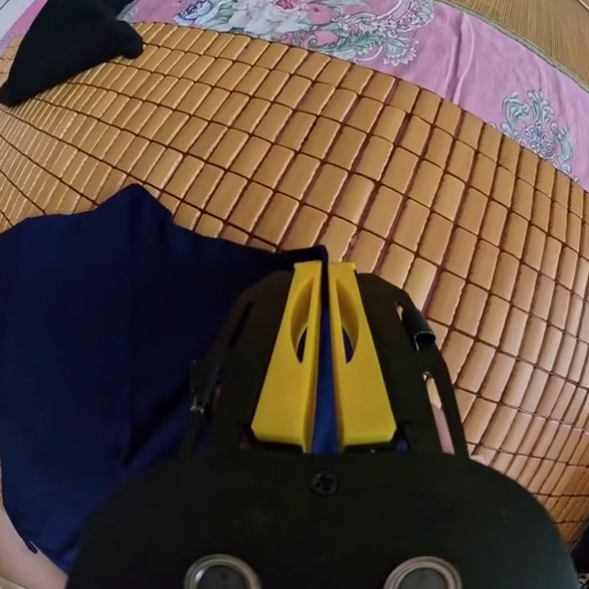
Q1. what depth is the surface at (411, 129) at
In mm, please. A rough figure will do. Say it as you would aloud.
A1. one hundred ninety-five millimetres

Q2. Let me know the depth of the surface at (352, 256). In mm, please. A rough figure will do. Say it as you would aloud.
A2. one hundred ninety-six millimetres

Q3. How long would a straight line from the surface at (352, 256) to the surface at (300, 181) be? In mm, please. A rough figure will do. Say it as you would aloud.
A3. seventy millimetres

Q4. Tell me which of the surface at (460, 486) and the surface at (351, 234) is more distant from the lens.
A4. the surface at (351, 234)

